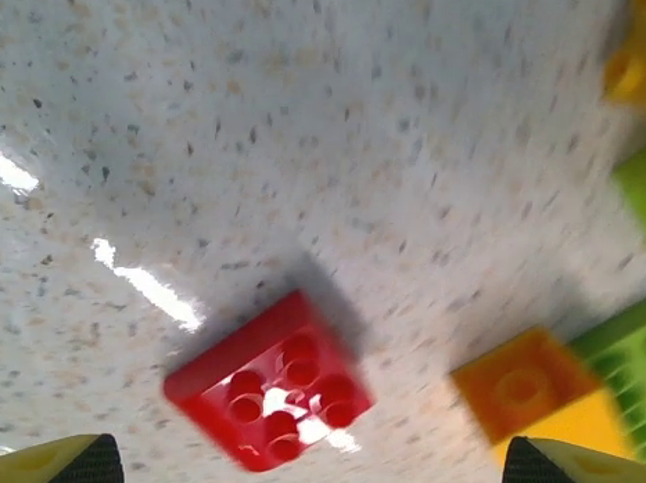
Measuring how far the red lego near (269, 390) is from the green lego near (635, 350), with the tape's end hooked on the red lego near (269, 390), which way does the tape run across the photo: right or left?
Answer:
right
Someone who gets it right says the green lego near (635, 350) is on which side of the gripper in the camera view, left or right?
Answer:
right
